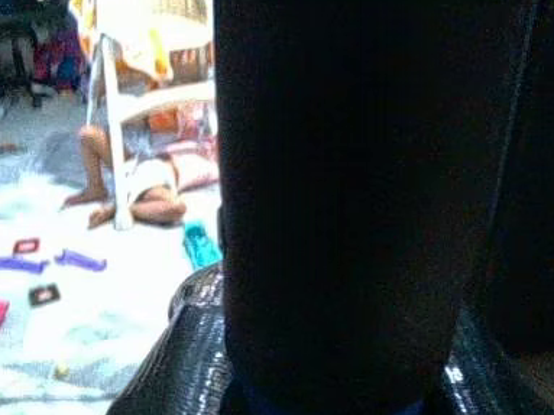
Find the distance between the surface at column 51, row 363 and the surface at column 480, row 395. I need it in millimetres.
1330 mm.
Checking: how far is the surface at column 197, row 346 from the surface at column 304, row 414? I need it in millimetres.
14 mm.
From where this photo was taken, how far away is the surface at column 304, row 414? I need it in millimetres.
59 mm.
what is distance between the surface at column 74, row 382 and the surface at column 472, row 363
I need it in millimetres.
1261 mm.
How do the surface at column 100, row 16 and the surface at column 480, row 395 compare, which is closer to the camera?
The surface at column 480, row 395.
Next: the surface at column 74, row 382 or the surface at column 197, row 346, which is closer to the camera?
The surface at column 197, row 346.
